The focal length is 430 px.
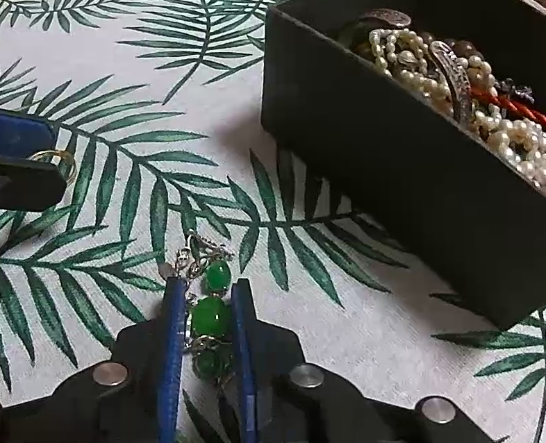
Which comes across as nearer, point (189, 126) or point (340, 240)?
point (340, 240)

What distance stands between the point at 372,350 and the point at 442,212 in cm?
4.7

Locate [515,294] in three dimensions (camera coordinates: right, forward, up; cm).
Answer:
(7.7, 11.8, -2.4)

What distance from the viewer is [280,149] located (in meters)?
0.170

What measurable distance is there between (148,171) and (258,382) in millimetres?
103

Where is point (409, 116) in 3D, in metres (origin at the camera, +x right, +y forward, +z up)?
(0.039, 0.114, 0.029)

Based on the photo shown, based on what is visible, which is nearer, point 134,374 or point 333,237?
point 134,374

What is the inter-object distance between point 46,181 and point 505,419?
0.545ft

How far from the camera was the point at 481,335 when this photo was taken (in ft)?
0.438

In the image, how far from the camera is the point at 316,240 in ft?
0.489

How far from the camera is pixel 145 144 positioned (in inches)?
6.54

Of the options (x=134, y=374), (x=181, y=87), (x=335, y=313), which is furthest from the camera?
(x=181, y=87)

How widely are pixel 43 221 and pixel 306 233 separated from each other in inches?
3.78

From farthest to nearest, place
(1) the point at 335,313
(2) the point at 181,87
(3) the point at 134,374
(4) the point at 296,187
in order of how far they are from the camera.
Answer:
(2) the point at 181,87, (4) the point at 296,187, (1) the point at 335,313, (3) the point at 134,374

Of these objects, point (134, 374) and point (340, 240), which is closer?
point (134, 374)

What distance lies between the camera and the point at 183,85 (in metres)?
0.187

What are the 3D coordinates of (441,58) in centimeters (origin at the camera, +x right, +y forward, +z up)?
(5.7, 12.5, 5.1)

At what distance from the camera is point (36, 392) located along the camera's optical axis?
10.8 centimetres

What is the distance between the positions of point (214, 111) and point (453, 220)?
0.109 m

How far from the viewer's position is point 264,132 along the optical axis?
17.5 cm

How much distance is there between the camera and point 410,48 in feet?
0.611

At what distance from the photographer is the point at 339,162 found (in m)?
0.151
